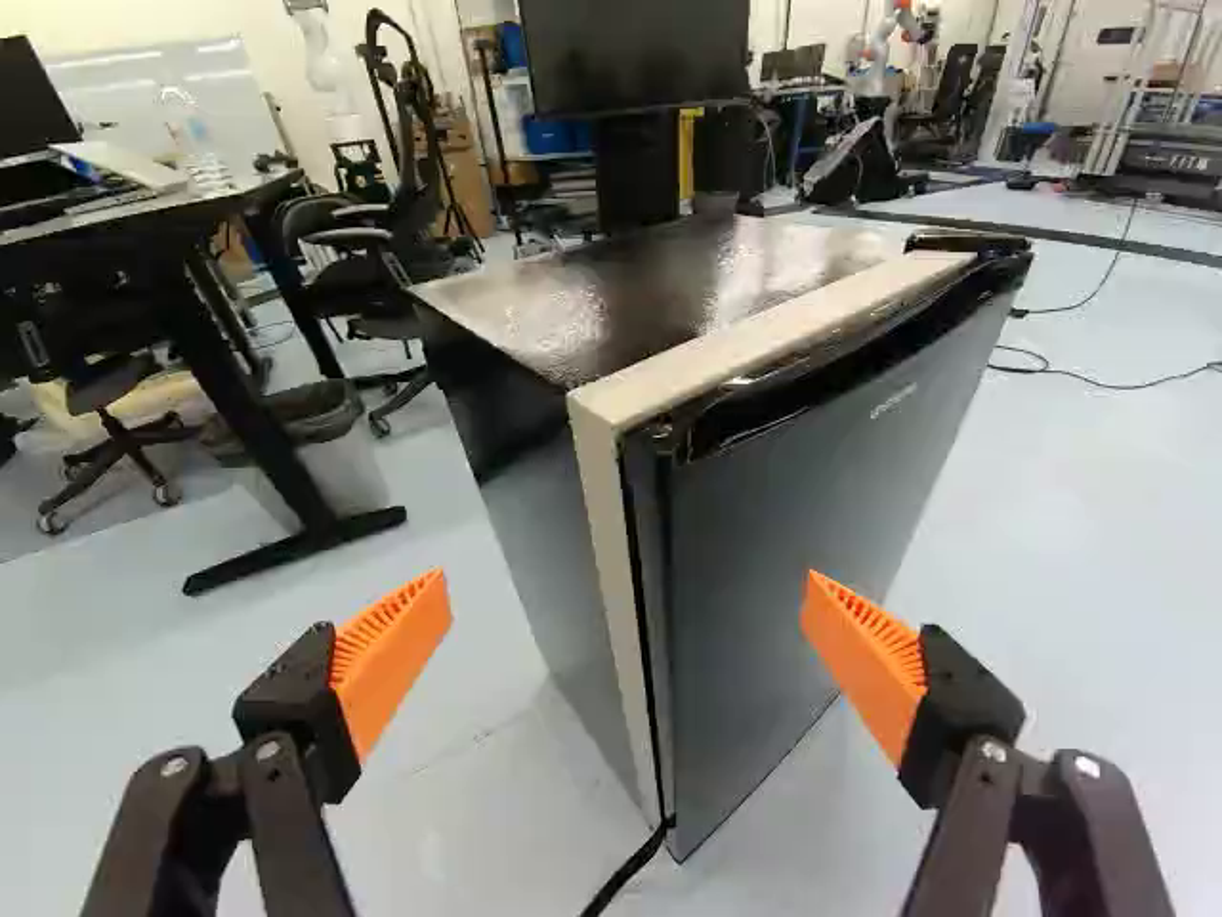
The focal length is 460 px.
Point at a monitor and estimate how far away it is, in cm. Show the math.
Position in the image: (625, 56)
Endpoints: (527, 58), (747, 58)
Span in pixels = 747 − 527 = 220 px
Physical span ≈ 160.3 cm
Depth = focal length × physical span / span in pixels = 460 × 160.3 / 220 = 335.2 cm
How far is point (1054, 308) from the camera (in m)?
2.295
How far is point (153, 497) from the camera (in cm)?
157.3
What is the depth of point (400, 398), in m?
1.876
